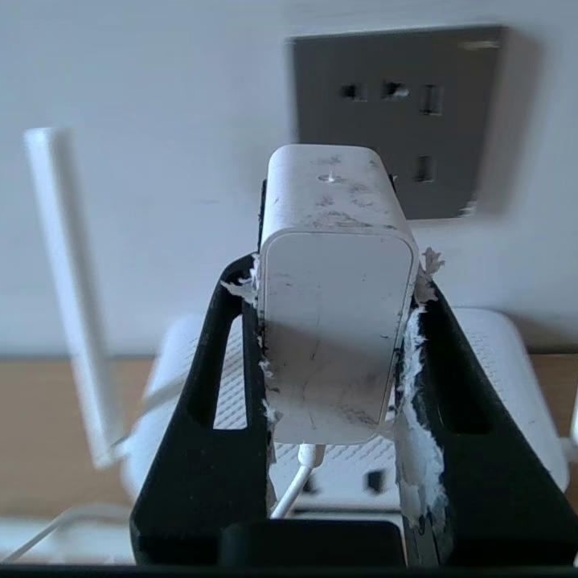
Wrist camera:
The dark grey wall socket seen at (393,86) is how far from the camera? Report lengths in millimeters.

It's 224 millimeters away.

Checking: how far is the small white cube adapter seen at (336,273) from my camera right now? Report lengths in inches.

It's about 3.8 inches away.

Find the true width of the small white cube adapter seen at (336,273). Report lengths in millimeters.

Something like 29 millimeters.

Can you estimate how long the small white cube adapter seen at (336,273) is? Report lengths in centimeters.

It measures roughly 6.9 centimeters.

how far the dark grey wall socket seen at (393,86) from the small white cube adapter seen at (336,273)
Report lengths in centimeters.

15.8 centimeters

